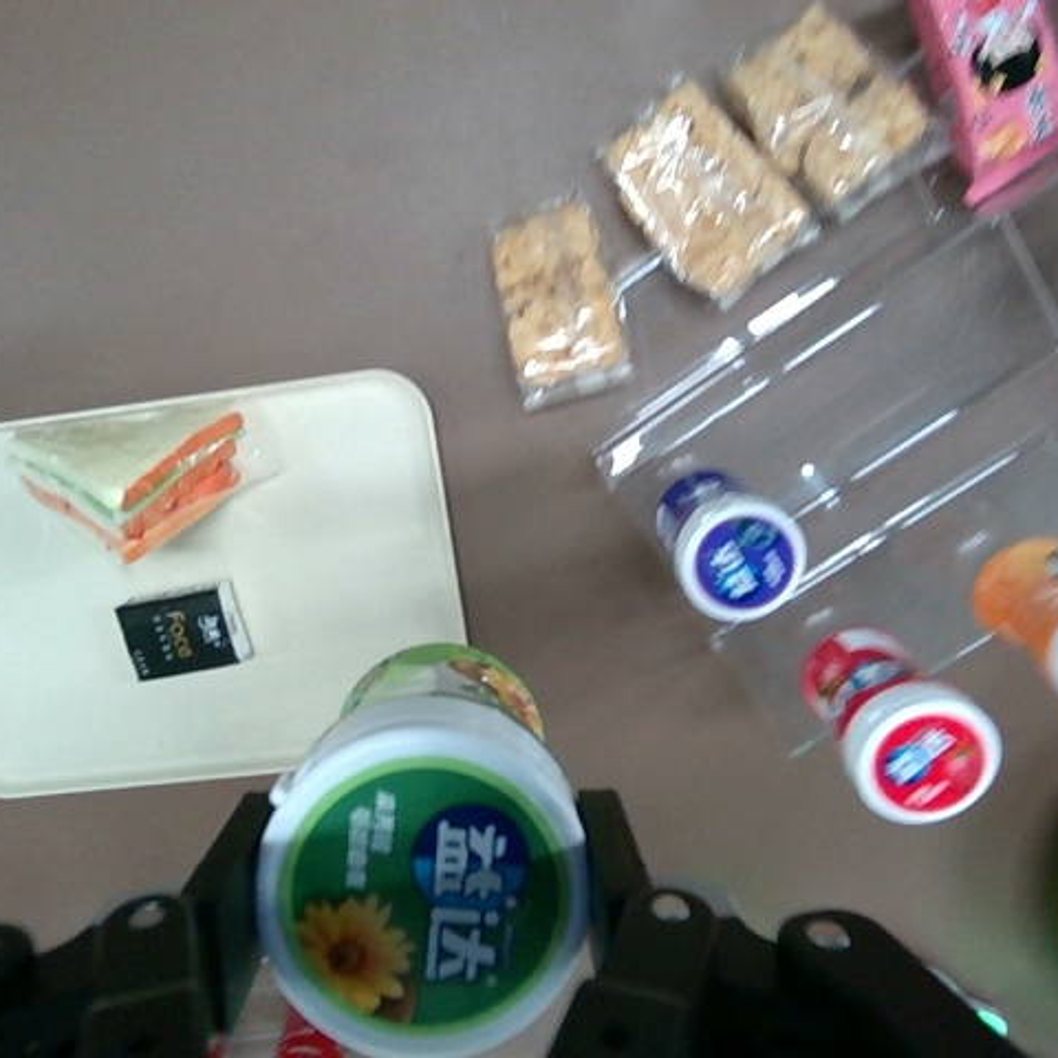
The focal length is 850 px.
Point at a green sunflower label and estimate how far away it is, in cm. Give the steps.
Location: (428, 898)
Edge pixels: (322, 805), (528, 988)
Span in pixels = sqrt((528 - 322)^2 + (988 - 805)^2) = 276 px
Physical span ≈ 4.2 cm
Depth = focal length * physical span / span in pixels = 850 * 4.2 / 276 = 12.9 cm
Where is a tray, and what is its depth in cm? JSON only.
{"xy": [336, 556], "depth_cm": 56.3}
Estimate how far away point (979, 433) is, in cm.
52.3
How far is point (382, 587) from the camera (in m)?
0.57
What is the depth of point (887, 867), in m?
0.61
